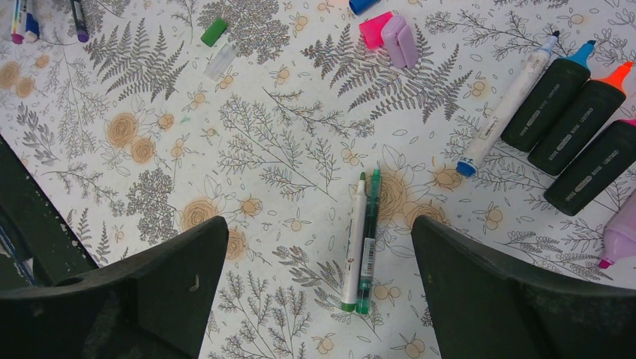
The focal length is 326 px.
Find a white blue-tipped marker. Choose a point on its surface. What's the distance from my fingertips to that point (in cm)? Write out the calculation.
Where the fingertips would meet: pixel (319, 223), depth ≈ 14.9 cm
White blue-tipped marker: pixel (507, 104), depth ≈ 25.0 cm
Ahead = object depth − fingertip depth = 25.0 − 14.9 = 10.1 cm
Right of the fingertips ≈ 14.5 cm
Down from the fingertips ≈ -7.9 cm
Distance = √(ahead² + right² + down²) = √(10.1² + 14.5² + (-7.9)²) = 19.4 cm
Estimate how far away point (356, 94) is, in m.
0.296
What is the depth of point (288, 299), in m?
0.274
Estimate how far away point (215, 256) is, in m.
0.133
